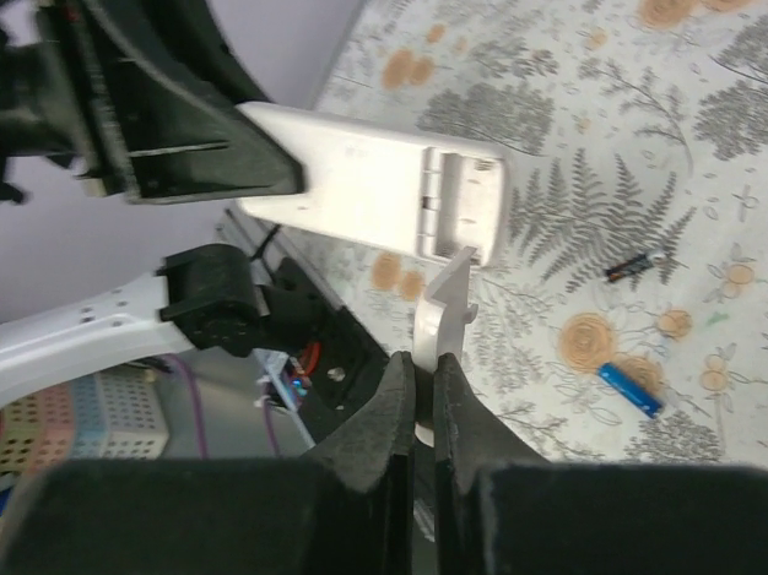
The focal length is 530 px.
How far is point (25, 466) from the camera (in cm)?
63.8
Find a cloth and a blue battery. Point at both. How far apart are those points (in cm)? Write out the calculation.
Cloth: at (718, 128), depth ~ 31.7 cm
Blue battery: at (614, 376), depth ~ 32.1 cm
Gap across the image ~ 16.3 cm
Depth gap = 32.1 - 31.7 = 0.4 cm
Straight-line distance = sqrt(gap across the image**2 + depth gap**2) = sqrt(16.3**2 + 0.4**2) = 16.3 cm
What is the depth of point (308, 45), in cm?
70.2
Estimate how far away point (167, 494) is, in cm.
3.2
